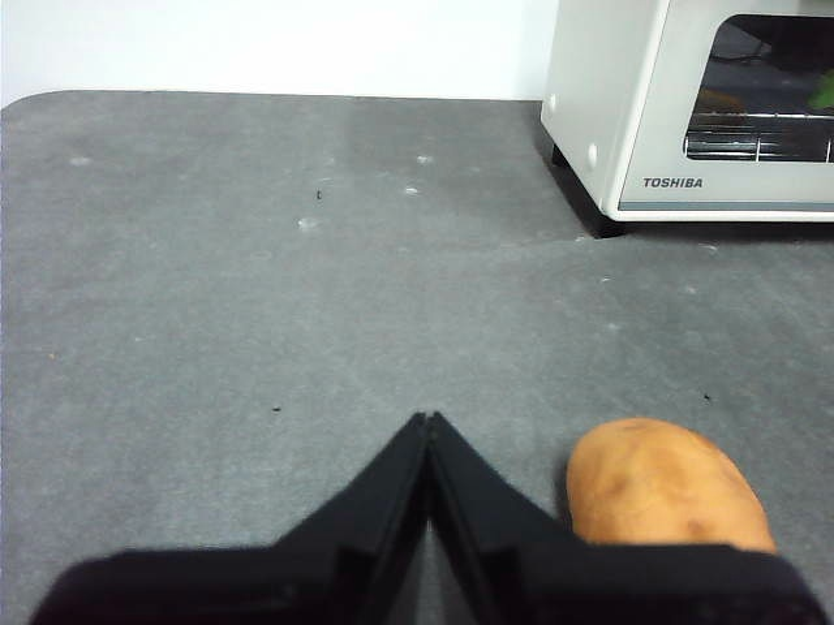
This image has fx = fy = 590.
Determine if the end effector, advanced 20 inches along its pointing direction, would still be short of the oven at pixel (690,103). No
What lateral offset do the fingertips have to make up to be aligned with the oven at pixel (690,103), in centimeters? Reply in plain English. Centering the tool tip on the oven at pixel (690,103) calls for a sideways translation of 16.2 centimeters to the right.
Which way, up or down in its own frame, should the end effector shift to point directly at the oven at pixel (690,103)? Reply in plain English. To aim directly at the oven at pixel (690,103), the end effector must shift, in its own frame, up.
